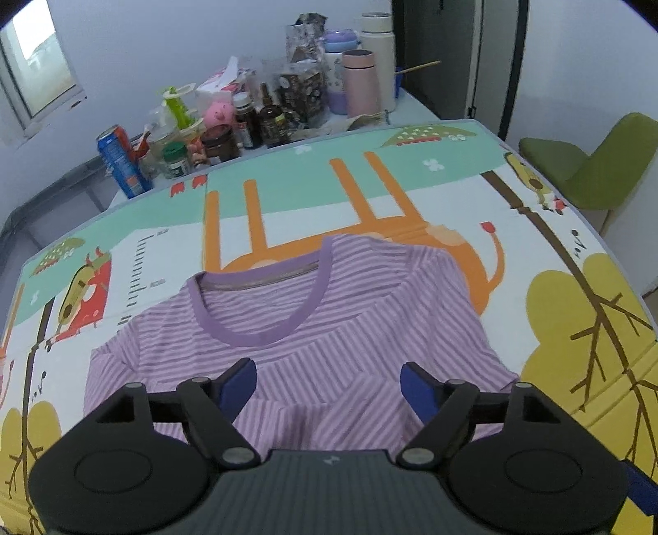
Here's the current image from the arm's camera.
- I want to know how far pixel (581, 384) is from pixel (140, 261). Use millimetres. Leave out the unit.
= 620
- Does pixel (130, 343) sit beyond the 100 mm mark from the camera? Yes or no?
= yes
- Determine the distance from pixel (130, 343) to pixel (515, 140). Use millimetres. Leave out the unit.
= 1938
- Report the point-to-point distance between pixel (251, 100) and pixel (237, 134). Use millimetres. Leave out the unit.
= 75
